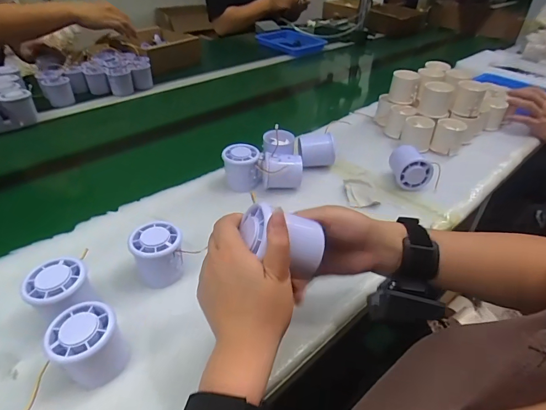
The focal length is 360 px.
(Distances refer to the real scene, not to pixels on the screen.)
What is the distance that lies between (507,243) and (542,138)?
0.57m

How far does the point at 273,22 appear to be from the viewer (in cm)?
144.1

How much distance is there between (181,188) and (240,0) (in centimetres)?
130.6

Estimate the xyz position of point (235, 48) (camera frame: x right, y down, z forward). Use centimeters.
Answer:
(-13.0, -54.6, 124.2)

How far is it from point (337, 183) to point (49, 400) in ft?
1.51

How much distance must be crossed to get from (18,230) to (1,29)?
1.753ft

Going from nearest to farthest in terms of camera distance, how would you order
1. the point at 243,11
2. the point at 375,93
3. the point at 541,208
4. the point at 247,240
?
the point at 247,240 < the point at 541,208 < the point at 375,93 < the point at 243,11

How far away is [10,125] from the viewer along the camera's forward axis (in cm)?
74.7

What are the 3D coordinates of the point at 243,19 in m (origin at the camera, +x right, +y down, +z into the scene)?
(-0.124, -0.794, 1.520)

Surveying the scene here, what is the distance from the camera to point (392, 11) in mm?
1558

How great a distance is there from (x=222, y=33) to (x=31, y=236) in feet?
4.27

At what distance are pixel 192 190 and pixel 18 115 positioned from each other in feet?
1.51

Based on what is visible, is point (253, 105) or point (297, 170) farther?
point (253, 105)

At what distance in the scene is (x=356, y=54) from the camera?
4.562 ft

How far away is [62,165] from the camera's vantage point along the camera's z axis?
71.6cm

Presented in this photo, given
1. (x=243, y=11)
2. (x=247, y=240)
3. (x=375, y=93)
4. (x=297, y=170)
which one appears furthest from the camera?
(x=243, y=11)

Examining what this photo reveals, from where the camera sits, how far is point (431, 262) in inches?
12.89

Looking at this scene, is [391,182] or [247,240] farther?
[391,182]

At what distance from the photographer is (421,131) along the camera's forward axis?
66.1 cm

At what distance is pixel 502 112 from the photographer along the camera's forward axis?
0.74 metres

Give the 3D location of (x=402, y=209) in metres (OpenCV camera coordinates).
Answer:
(0.195, 0.006, 0.529)

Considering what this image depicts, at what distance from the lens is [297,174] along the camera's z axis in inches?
21.68
